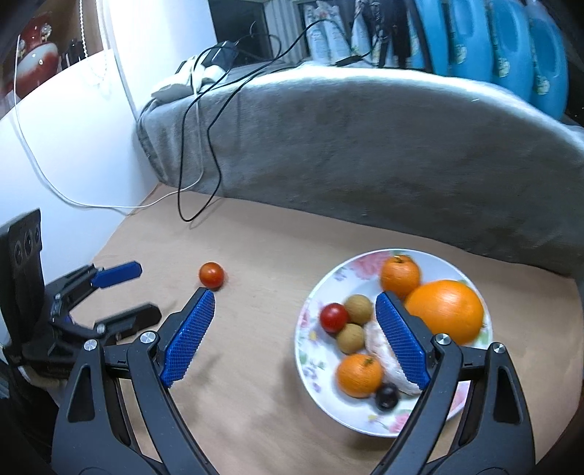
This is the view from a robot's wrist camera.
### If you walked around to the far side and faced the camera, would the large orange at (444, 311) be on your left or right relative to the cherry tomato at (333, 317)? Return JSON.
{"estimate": "left"}

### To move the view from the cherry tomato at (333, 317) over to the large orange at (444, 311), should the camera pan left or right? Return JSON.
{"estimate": "right"}

